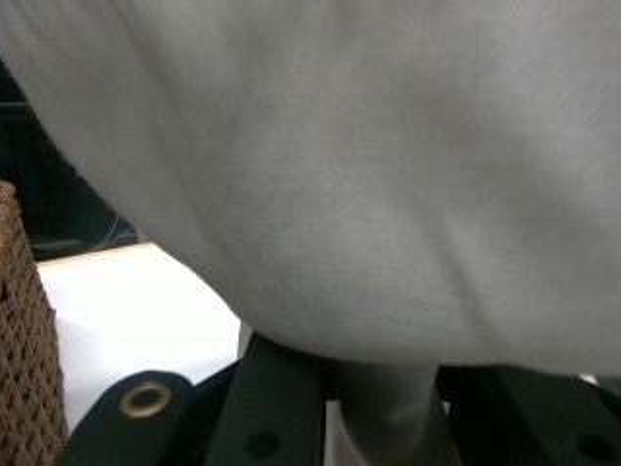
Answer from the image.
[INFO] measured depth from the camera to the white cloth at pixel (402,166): 52 millimetres
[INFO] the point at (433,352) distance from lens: 60 millimetres
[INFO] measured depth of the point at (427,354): 61 millimetres
